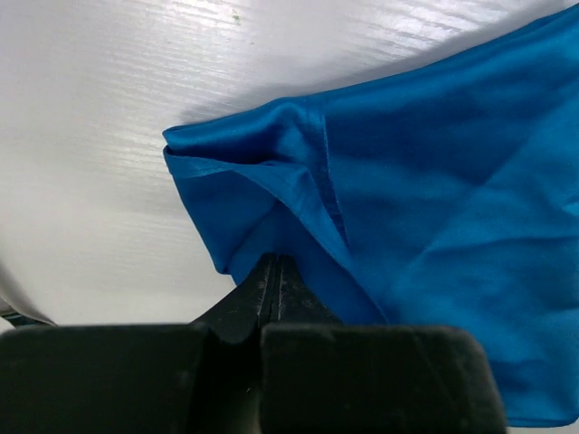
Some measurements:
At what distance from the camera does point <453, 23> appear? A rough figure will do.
5 inches
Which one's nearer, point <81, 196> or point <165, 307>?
point <81, 196>
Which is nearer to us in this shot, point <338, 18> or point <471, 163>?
point <338, 18>
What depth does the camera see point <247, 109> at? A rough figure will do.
6 inches
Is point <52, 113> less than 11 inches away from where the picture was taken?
yes
